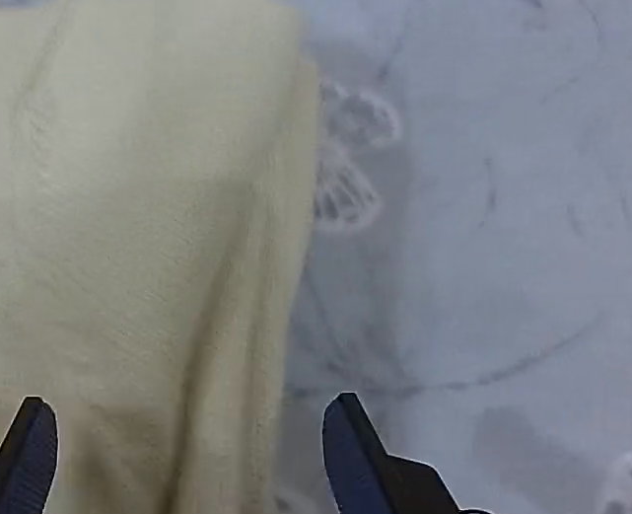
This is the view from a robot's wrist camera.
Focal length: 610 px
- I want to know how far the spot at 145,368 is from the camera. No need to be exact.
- around 5 inches
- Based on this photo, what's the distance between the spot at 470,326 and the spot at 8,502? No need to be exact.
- around 6 inches
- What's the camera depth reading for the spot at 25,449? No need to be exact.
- around 4 inches
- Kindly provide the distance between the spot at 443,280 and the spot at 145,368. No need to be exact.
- around 4 inches
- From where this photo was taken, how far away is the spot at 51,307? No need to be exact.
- around 6 inches
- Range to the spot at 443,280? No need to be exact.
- around 8 inches
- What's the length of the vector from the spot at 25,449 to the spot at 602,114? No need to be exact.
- around 9 inches
